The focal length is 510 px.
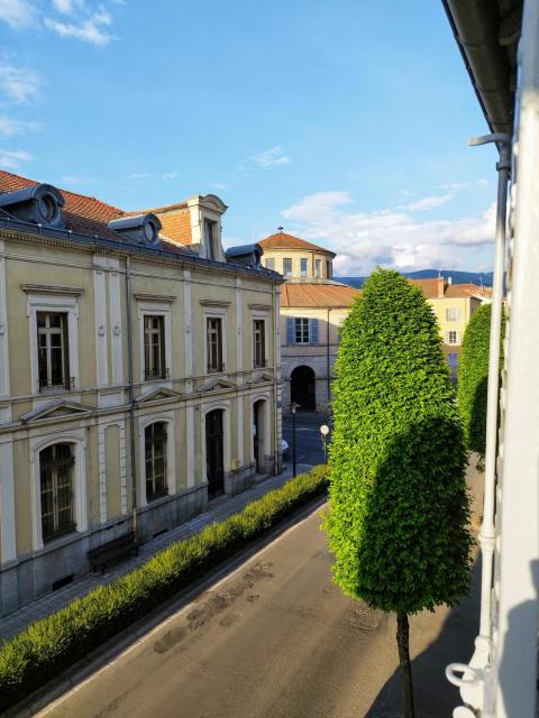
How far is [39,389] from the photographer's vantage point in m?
14.1

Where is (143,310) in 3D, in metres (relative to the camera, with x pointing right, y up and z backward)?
(-4.32, 1.67, -17.39)

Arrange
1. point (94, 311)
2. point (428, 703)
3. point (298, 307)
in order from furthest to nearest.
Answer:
1. point (298, 307)
2. point (94, 311)
3. point (428, 703)

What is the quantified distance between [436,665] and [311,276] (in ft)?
134

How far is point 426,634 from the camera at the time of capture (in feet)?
40.0

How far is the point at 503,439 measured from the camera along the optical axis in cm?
250

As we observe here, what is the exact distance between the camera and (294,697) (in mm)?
10188

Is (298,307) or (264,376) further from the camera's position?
(298,307)

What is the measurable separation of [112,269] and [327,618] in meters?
11.9

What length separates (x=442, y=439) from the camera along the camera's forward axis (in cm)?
856

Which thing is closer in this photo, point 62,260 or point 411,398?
point 411,398

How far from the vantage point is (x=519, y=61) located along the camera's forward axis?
2352mm

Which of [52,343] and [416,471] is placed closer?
[416,471]

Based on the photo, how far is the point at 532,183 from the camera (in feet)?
7.22

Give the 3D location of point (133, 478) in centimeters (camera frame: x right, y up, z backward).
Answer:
(-454, -398, -1692)

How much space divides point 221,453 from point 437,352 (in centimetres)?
1466

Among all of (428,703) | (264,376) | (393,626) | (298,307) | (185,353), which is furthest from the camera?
(298,307)

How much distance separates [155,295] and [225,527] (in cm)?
817

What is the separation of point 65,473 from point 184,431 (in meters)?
5.15

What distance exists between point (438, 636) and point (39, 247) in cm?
1418

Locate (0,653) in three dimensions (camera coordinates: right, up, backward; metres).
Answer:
(-5.15, -5.65, -9.74)

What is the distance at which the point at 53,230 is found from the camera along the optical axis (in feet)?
45.7

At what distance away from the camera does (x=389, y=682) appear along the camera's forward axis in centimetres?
1058
